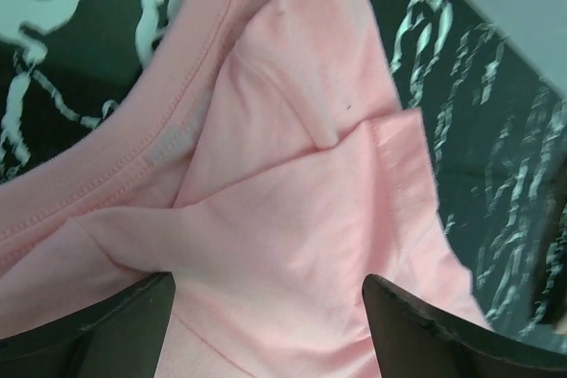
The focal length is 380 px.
lateral correction for the pink cloth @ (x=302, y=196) (cm; count left as positive)	-1.6
the pink cloth distance along gripper axis (cm)	4.1
